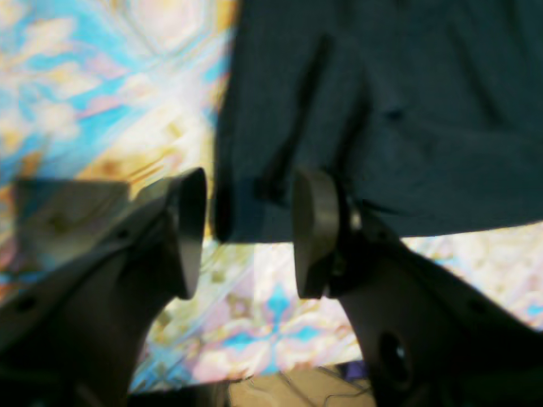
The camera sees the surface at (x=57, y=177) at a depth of 12.6 cm.
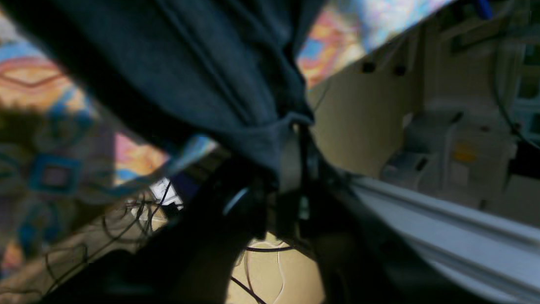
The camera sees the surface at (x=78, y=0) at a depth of 9.0 cm.
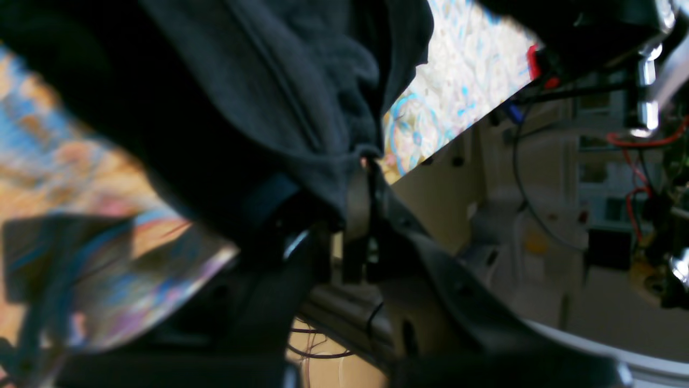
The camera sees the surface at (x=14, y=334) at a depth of 11.2 cm.
